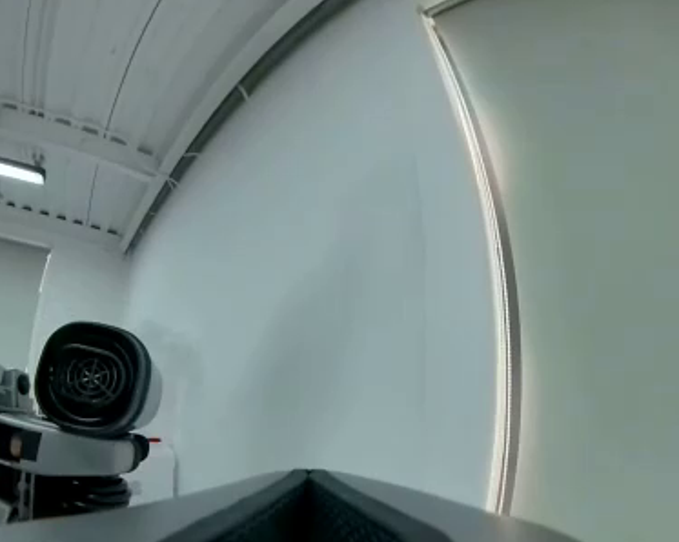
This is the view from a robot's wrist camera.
From where the picture was taken, the point at (x=128, y=113) is about 1.63 meters away.
The front-to-back separation from the point at (x=84, y=159) back to the point at (x=104, y=171) is 0.35 meters.
Of the point at (x=135, y=304) and the point at (x=243, y=202), the one with the larger depth is the point at (x=135, y=304).
The depth at the point at (x=263, y=137) is 1.14 meters.
